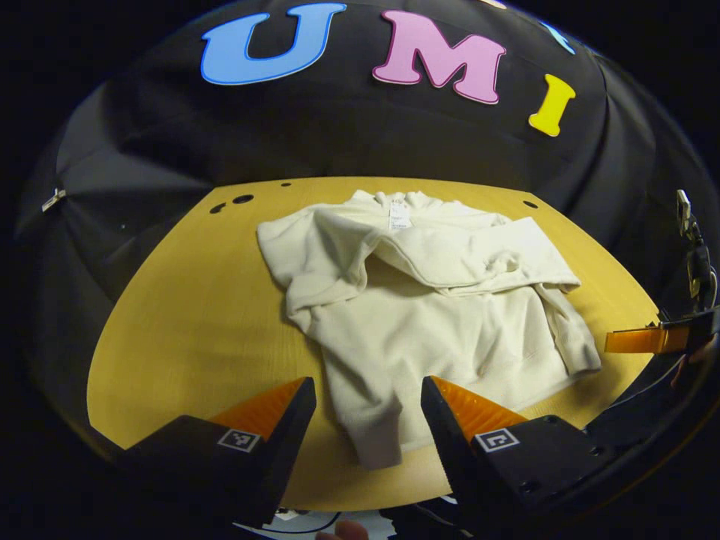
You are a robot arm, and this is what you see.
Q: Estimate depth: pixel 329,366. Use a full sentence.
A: As far as I can tell, pixel 329,366 is 18.8 centimetres from the camera.
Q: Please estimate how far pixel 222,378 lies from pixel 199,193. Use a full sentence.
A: The distance separating pixel 222,378 and pixel 199,193 is roughly 61.2 centimetres.
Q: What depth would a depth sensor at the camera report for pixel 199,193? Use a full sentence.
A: Looking through the camera, pixel 199,193 is about 54.2 centimetres away.
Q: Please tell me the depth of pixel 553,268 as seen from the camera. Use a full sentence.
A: The estimated depth of pixel 553,268 from the camera is 28.1 centimetres.
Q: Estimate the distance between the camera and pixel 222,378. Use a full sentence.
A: The camera is separated from pixel 222,378 by 17.6 centimetres.
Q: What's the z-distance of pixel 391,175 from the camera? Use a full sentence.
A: In this image, the depth of pixel 391,175 is roughly 62.4 centimetres.
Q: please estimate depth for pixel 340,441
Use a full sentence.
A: The camera is separated from pixel 340,441 by 14.0 centimetres.
